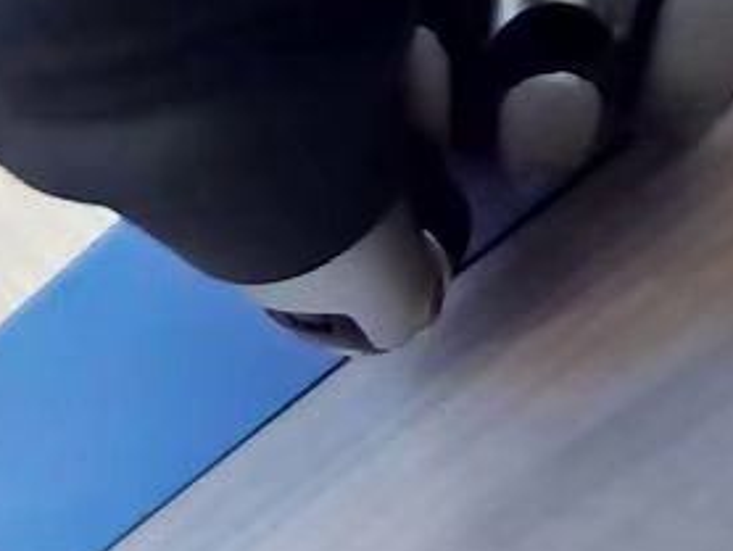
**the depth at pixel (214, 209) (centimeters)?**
It's 7.9 cm away.

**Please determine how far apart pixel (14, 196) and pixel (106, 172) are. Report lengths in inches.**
approx 12.6 in

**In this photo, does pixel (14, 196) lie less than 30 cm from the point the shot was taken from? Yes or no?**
no

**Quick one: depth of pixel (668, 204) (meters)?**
It's about 0.111 m away.

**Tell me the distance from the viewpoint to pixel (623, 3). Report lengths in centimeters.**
About 10.5 cm.

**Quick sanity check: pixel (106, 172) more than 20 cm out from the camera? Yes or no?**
no

